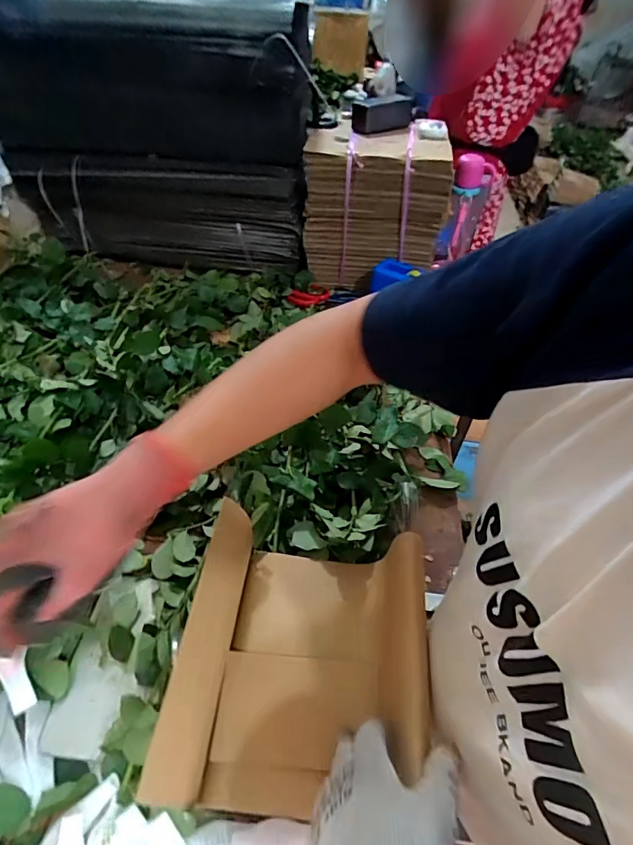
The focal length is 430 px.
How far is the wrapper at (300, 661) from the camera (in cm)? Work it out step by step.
Edges: (230, 499), (230, 813)
True size ≈ 28.4 cm
Apparent size = 813 − 499 = 314 px
Distance from the camera = focal length × true size / apparent size = 430 × 28.4 / 314 = 38.9 cm
